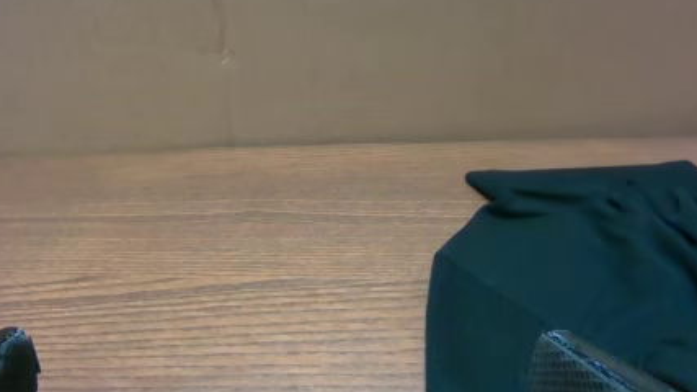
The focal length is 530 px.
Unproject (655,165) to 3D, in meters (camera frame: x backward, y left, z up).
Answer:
(-0.550, -0.294, 0.031)

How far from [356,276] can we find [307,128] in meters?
0.261

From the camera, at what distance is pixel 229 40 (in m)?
0.567

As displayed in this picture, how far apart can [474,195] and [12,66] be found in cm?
53.7

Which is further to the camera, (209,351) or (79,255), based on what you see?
(79,255)

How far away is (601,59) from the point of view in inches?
23.46

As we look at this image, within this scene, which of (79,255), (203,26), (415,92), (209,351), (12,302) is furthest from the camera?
(415,92)

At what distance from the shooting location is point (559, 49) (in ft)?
1.931

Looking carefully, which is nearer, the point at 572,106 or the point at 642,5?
the point at 642,5

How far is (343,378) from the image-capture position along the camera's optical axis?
1.083ft

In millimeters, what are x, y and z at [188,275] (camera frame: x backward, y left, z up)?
(-418, 129, -64)

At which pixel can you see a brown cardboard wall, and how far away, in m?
[288,5], 0.550 m

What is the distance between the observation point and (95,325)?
36.6cm

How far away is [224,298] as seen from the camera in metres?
0.394

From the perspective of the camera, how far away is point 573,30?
577 millimetres

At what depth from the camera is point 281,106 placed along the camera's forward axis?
2.007 ft

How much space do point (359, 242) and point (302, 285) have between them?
0.234ft

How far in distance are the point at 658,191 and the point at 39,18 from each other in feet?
2.115
